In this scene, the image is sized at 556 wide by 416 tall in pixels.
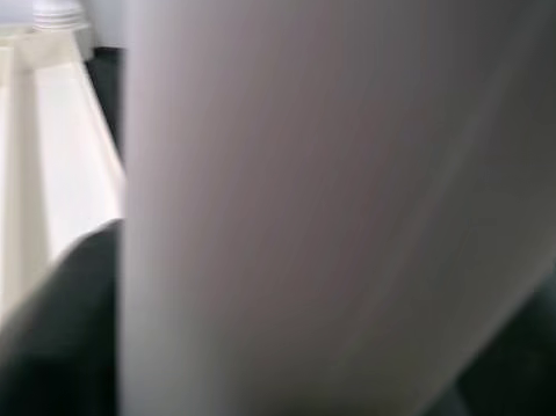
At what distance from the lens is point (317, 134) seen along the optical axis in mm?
48

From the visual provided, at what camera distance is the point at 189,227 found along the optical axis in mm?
59

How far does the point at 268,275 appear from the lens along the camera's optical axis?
5.7 cm

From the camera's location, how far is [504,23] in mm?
42

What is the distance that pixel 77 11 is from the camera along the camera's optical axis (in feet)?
1.488

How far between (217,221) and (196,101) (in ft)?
0.048

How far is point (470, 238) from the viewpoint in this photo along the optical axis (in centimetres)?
5.3

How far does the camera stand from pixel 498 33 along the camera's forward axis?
43mm

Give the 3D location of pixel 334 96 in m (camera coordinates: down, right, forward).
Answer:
(-0.011, 0.006, 0.047)

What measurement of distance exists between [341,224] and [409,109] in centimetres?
1.4

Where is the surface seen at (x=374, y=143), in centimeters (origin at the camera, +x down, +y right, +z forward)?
(-0.7, 1.0, 4.8)

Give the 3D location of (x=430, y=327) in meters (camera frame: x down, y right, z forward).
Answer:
(0.015, 0.019, 0.060)

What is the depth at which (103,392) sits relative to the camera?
60mm

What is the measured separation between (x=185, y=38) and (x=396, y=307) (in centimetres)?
4.0

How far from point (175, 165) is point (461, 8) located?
0.036 metres

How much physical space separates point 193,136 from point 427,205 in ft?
0.091

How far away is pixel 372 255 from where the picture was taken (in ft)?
0.175
